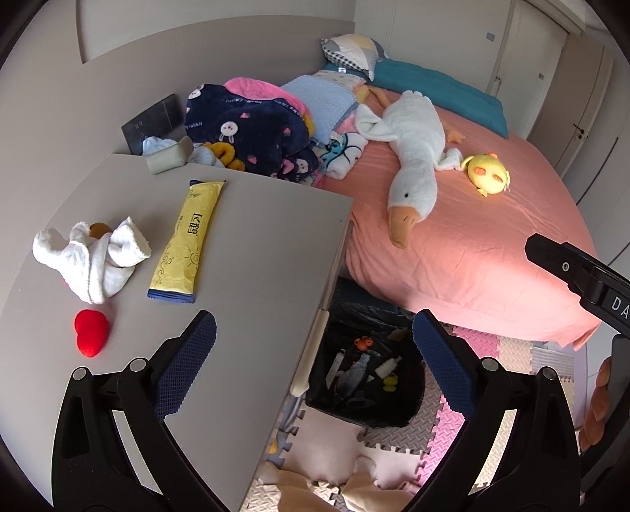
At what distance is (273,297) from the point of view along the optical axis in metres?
0.203

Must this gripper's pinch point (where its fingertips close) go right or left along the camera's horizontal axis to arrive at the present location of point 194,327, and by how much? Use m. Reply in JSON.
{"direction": "left", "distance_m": 0.050}

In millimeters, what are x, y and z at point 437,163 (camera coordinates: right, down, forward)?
(452, -326, 785)

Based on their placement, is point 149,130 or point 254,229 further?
point 149,130

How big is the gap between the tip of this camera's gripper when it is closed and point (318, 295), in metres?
0.077

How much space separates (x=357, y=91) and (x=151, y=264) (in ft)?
4.303

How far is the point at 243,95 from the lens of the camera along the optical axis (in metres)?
0.459

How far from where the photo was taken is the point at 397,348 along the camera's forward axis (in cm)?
85.2

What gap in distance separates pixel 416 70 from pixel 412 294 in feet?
5.094

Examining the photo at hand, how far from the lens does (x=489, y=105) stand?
118.9 centimetres

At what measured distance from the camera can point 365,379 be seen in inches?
30.69

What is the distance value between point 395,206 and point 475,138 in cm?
100.9

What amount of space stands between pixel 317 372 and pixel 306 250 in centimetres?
55.9

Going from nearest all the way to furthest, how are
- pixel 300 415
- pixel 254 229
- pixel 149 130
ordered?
pixel 254 229 < pixel 149 130 < pixel 300 415

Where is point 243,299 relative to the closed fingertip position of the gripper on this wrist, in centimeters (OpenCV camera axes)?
(-6.2, 0.7, 6.9)

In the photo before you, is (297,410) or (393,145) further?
(393,145)

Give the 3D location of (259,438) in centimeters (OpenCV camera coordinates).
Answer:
(-4.1, 13.7, 13.5)

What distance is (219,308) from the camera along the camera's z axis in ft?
0.632

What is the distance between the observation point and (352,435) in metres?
0.692

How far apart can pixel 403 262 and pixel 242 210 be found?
594mm

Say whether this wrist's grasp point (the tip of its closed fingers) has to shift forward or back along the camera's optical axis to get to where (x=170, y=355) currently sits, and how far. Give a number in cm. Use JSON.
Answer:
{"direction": "back", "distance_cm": 6.1}

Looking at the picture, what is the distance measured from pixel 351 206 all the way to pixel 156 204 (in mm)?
243

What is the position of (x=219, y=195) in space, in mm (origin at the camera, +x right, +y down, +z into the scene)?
(-115, -66, 269)

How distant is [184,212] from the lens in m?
0.224

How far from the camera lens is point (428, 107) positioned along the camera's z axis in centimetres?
83.4

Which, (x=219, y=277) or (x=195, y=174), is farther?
(x=195, y=174)

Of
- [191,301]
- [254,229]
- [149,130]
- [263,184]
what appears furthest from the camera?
[149,130]
